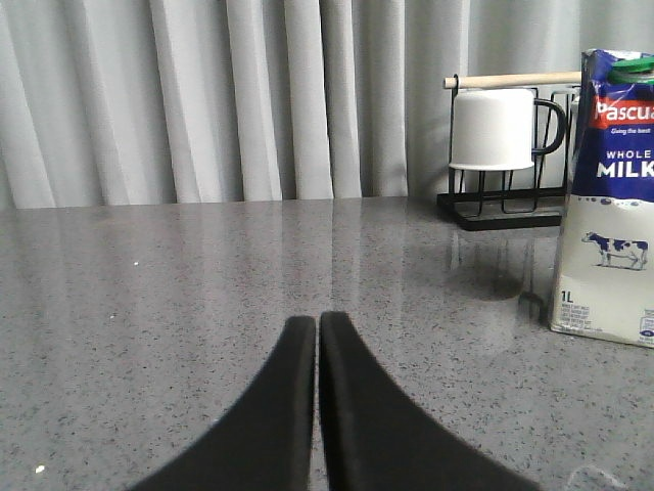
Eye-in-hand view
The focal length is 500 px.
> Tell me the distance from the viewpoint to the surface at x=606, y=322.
approx. 360 mm
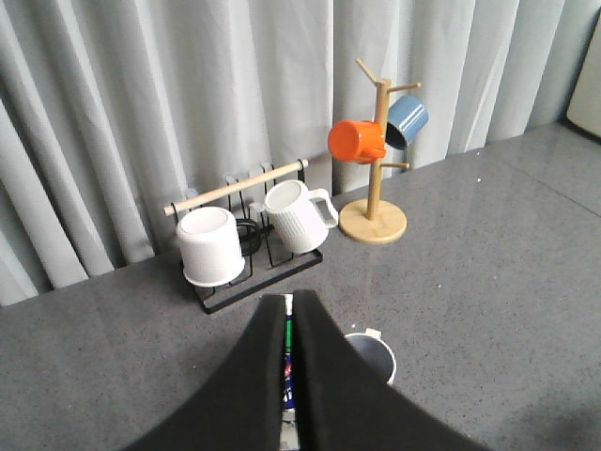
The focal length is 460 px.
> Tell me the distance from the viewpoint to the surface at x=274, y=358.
approx. 83 mm
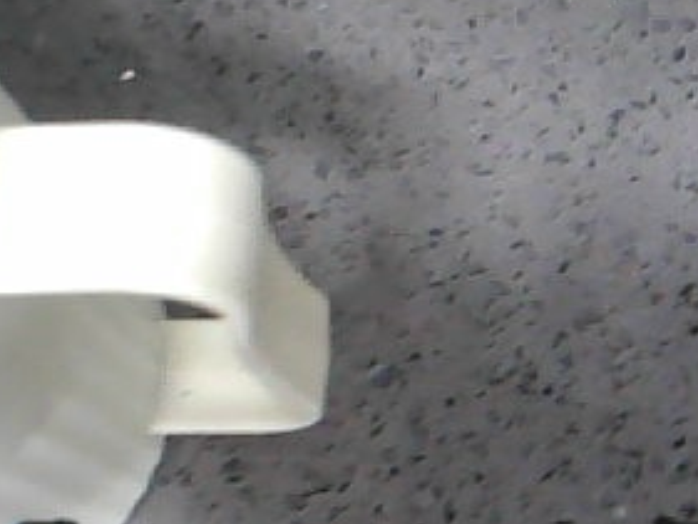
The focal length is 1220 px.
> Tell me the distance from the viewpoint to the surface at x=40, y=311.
approx. 142 mm
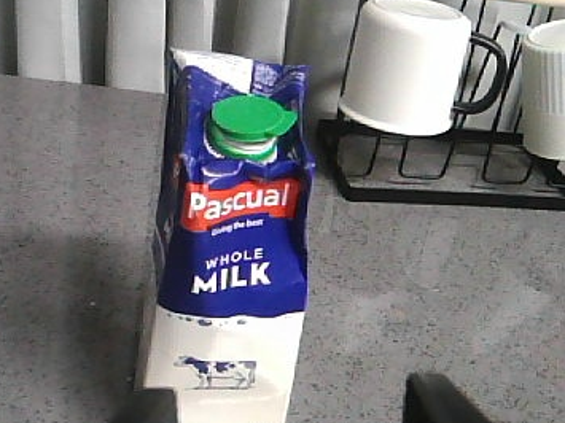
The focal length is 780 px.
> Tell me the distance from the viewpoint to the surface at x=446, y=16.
approx. 596 mm
